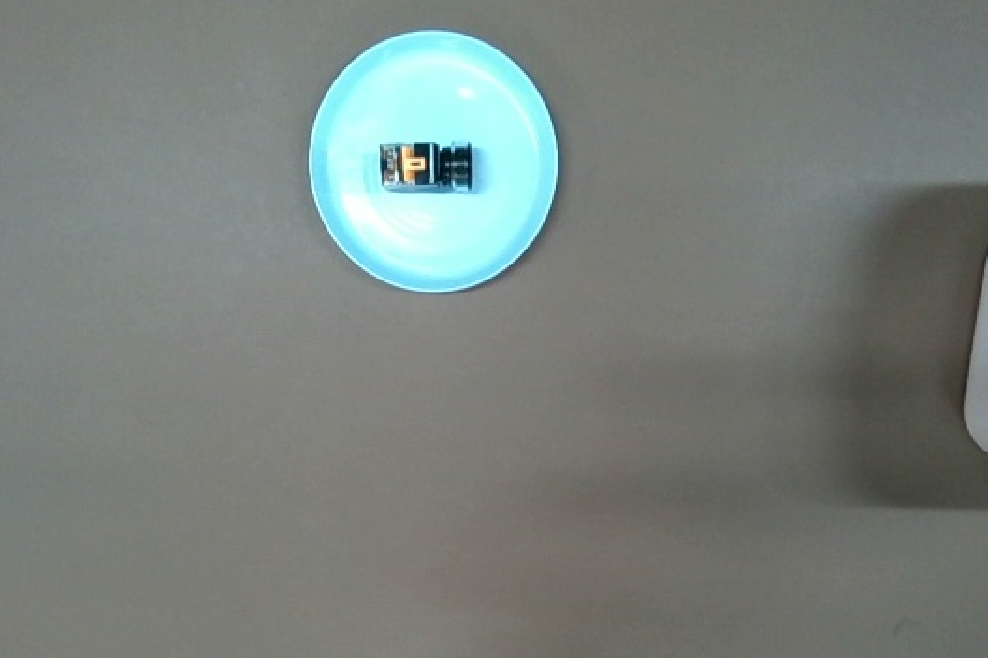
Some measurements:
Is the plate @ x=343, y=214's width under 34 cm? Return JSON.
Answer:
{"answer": true}
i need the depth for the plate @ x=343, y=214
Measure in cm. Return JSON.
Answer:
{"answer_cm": 55.8}
